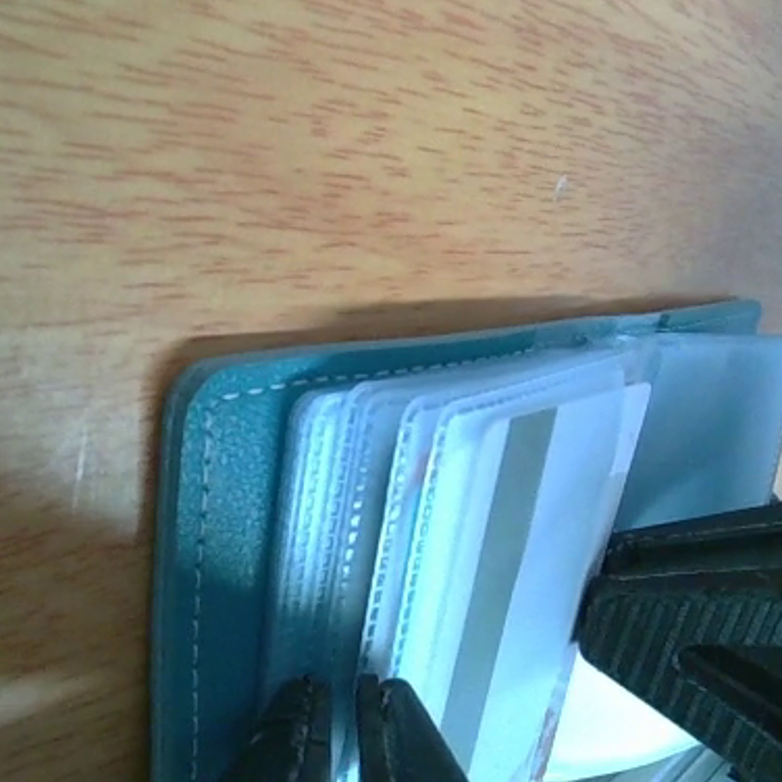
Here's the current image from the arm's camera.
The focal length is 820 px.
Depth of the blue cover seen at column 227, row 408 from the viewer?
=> 7.8 centimeters.
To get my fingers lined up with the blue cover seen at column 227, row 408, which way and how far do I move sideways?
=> Left 1.1 centimeters.
